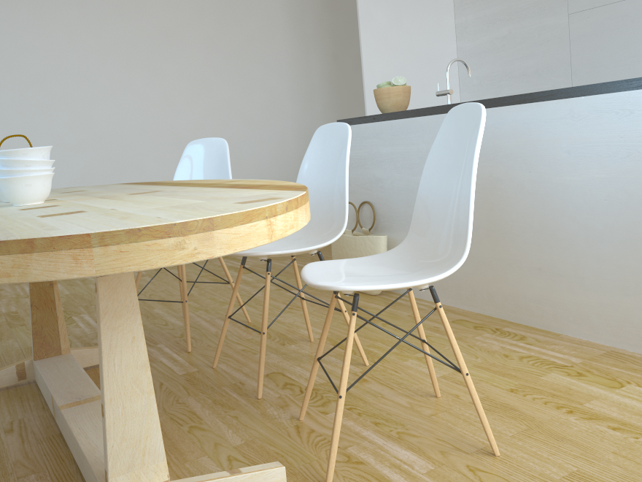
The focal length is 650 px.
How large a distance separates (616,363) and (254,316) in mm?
1671

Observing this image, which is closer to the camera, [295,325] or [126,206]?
[126,206]

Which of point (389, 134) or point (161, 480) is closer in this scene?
point (161, 480)

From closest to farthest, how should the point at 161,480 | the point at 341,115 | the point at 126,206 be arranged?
the point at 126,206 → the point at 161,480 → the point at 341,115

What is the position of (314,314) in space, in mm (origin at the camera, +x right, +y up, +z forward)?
(-30, -356, 3181)

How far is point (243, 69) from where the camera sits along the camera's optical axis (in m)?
5.76

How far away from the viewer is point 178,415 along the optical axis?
2.11 meters

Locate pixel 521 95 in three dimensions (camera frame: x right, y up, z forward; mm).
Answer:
(799, 578, 2534)

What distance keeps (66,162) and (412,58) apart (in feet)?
9.38

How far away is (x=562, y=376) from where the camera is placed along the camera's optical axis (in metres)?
2.15

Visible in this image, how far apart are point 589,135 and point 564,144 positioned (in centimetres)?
12

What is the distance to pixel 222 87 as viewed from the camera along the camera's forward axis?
18.6ft

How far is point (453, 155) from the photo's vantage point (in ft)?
5.94

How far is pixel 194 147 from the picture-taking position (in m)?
3.20

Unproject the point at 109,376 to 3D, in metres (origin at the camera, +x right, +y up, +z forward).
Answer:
(-0.46, -0.29, 1.42)

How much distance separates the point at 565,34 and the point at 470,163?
324cm

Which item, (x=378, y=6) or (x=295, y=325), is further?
(x=378, y=6)

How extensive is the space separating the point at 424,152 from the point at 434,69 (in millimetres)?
2326

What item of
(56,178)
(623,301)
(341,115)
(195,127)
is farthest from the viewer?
(341,115)

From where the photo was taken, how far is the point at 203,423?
80.2 inches

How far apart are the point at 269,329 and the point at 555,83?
2856mm

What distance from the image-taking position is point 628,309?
7.54 feet

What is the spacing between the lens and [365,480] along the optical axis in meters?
1.62
